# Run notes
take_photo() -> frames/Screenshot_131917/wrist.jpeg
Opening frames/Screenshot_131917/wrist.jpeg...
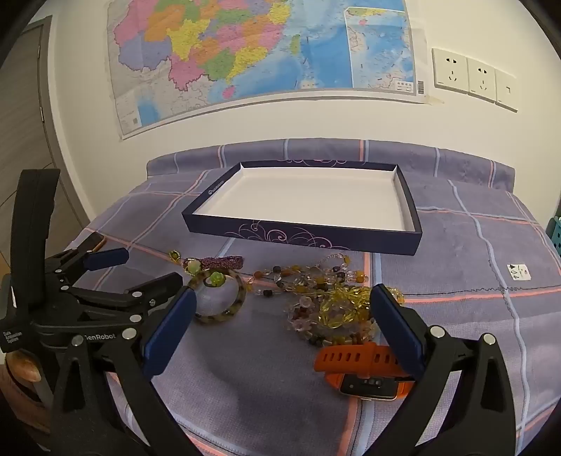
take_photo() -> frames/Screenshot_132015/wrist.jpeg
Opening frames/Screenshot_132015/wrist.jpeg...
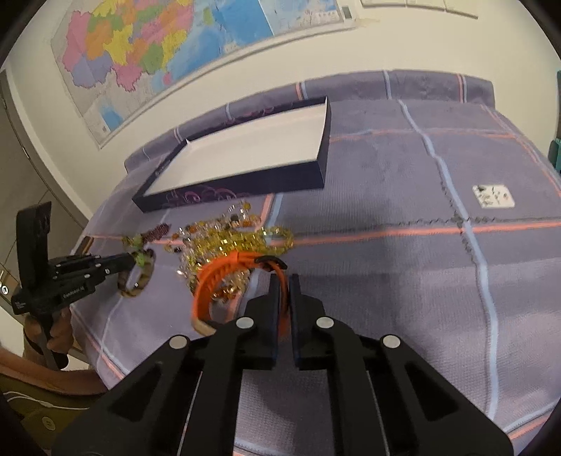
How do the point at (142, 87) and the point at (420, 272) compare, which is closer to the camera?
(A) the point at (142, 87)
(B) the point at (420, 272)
B
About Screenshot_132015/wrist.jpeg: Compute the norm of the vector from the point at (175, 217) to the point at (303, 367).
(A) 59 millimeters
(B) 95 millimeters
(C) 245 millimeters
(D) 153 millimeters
C
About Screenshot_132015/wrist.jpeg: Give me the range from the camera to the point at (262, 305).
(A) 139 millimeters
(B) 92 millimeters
B
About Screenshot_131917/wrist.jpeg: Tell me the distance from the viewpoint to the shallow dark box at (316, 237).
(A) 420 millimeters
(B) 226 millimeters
B
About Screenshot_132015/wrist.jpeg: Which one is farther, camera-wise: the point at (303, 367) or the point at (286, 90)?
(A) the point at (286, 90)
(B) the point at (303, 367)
A
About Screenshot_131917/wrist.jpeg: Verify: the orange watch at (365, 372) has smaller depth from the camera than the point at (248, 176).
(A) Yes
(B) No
A
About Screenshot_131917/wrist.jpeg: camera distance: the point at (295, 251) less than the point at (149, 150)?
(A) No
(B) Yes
B
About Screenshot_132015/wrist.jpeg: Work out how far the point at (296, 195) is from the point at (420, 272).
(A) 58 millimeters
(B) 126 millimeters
B
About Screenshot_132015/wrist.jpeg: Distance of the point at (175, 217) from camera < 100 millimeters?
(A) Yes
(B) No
B
